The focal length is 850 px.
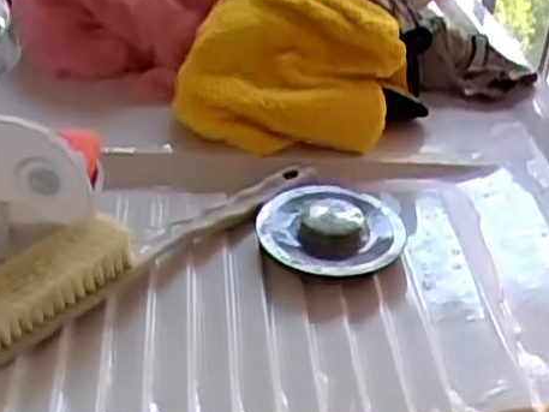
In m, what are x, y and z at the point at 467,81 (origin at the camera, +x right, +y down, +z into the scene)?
(0.146, -0.094, 0.635)

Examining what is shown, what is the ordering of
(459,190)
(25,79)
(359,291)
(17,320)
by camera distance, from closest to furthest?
(17,320) → (359,291) → (459,190) → (25,79)

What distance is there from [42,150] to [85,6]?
215 mm

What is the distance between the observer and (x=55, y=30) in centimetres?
63.6

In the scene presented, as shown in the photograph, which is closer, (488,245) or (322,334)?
(322,334)

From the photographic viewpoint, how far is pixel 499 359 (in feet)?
1.37

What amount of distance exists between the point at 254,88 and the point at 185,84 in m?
0.04

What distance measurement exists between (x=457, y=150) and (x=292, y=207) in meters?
0.14

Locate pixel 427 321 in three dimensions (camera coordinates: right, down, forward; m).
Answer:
(0.079, 0.060, 0.436)

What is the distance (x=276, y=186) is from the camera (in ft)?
1.69

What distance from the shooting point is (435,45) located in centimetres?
62.1

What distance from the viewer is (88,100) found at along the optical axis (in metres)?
0.62

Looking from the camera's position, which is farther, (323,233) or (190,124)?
(190,124)

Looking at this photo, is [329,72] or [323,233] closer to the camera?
[323,233]

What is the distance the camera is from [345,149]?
555mm

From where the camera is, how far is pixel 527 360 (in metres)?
0.42

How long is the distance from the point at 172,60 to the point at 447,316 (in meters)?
0.29

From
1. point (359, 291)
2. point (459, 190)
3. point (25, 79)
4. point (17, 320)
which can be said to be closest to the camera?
point (17, 320)

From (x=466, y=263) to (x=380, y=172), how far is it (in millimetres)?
107

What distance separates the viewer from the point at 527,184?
551 mm

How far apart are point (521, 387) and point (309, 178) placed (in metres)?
0.18

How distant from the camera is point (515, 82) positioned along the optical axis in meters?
0.64

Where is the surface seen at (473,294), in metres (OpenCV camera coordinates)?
(0.110, 0.049, 0.464)
